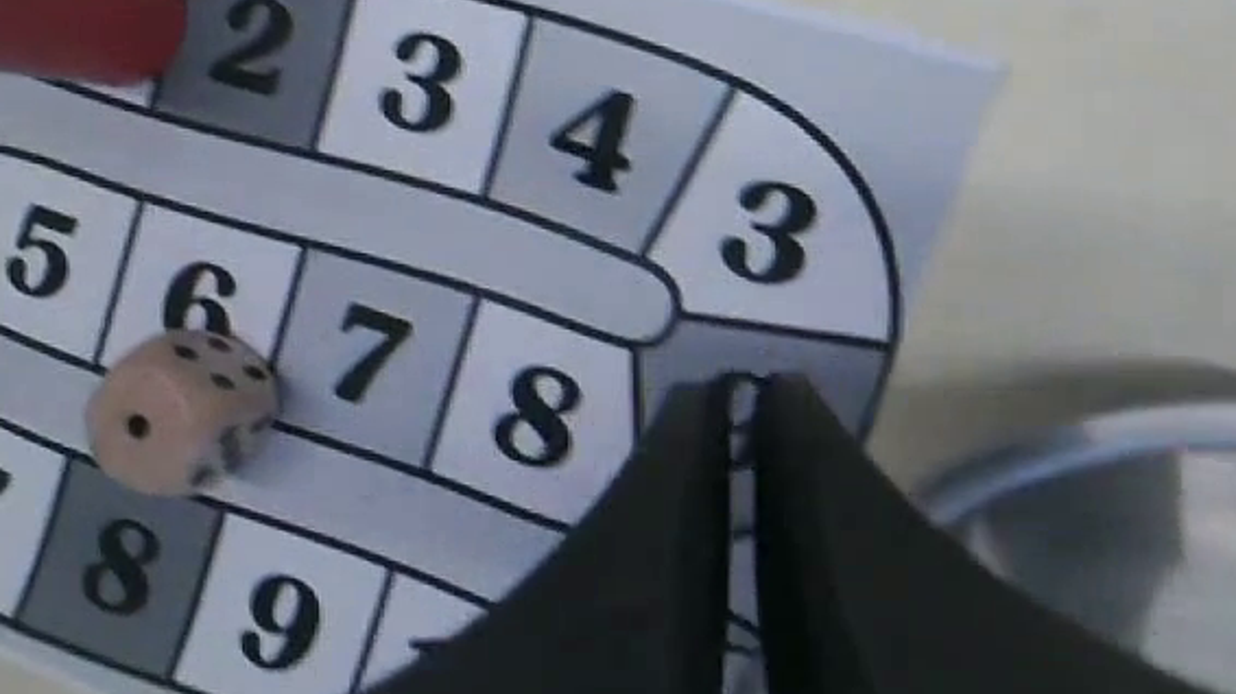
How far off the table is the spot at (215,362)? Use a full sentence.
Relative to the table, the height of the spot at (215,362) is 17 mm.
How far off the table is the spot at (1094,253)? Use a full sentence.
Relative to the table, the height of the spot at (1094,253) is 0 mm.
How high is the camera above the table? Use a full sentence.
The camera is 231 mm above the table.
